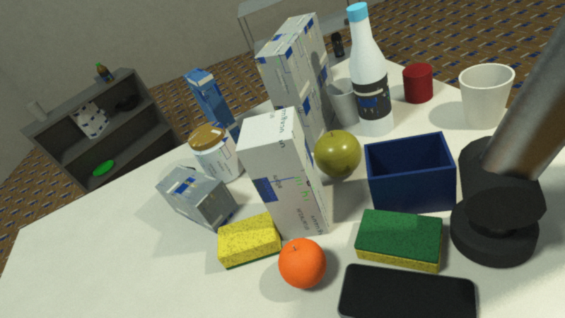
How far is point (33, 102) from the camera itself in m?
1.942

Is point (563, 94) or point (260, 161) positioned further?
point (260, 161)

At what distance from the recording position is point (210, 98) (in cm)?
66.8

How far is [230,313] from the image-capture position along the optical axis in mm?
437

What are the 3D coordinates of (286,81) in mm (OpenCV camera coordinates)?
(7, -129, 535)

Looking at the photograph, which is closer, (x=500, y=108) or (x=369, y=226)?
(x=369, y=226)

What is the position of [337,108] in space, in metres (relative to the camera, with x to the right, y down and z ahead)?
(0.107, -0.100, 0.634)

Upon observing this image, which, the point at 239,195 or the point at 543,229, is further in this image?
the point at 239,195

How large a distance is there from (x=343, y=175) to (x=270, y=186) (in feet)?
0.535

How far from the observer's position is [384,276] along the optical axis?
15.65 inches

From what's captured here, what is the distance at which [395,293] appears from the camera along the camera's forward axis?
0.379 meters

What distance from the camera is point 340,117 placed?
652 mm

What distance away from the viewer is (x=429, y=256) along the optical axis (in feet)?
1.237

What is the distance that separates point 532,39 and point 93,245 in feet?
9.151

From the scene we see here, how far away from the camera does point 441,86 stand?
65.5cm

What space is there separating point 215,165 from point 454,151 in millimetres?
416

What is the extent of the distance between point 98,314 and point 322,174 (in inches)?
16.82
